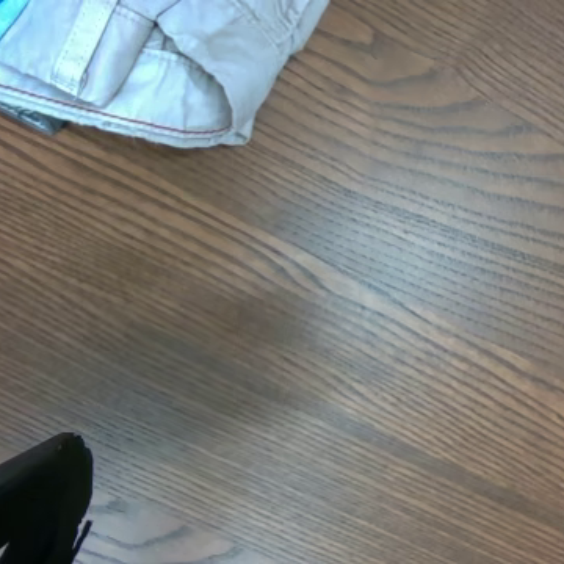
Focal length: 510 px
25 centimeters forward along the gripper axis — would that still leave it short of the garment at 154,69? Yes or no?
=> no
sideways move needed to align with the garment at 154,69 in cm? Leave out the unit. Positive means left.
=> 7.6
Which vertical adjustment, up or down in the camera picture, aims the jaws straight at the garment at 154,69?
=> up
